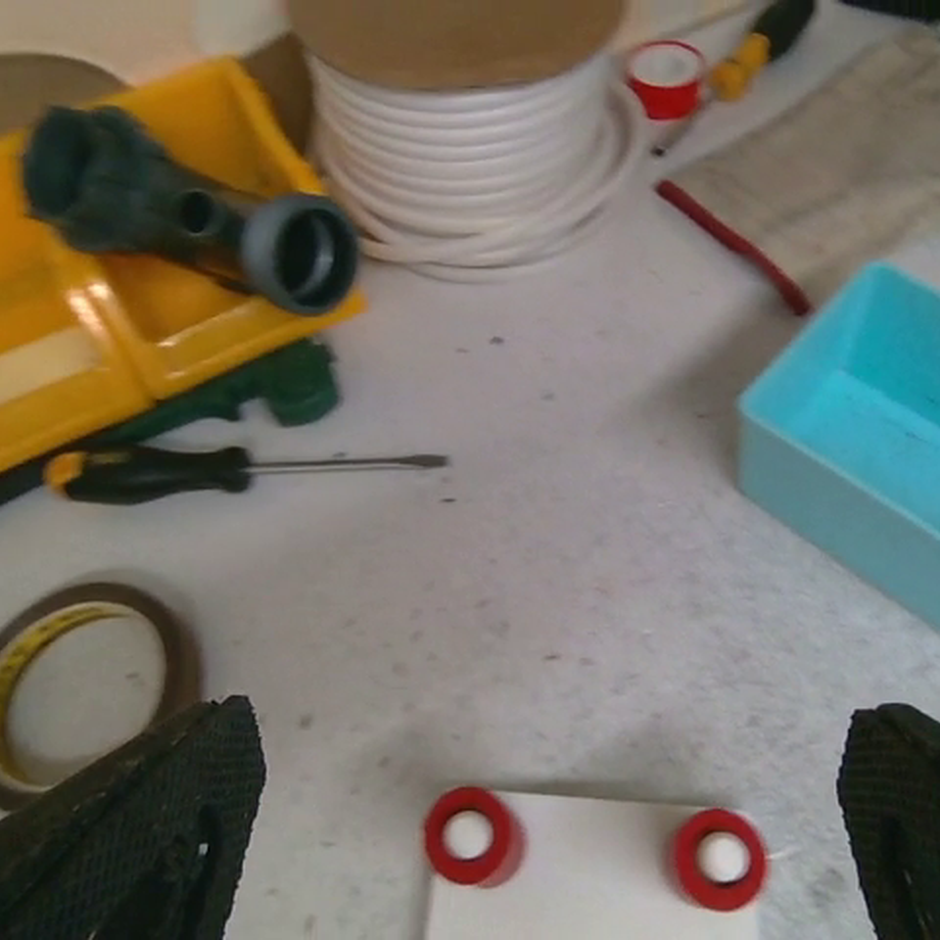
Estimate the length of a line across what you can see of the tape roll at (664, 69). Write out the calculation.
True size ~ 4.9 cm
Edges: (627, 81), (702, 81)
Apparent size = 702 - 627 = 75 px
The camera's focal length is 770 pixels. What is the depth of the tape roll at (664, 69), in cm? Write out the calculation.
Distance = focal length * true size / apparent size = 770 * 4.9 / 75 = 50.3 cm
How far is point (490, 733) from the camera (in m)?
0.33
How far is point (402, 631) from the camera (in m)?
0.35
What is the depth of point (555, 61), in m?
0.36
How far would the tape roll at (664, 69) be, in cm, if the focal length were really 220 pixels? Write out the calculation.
Distance = focal length * true size / apparent size = 220 * 4.9 / 75 = 14.4 cm
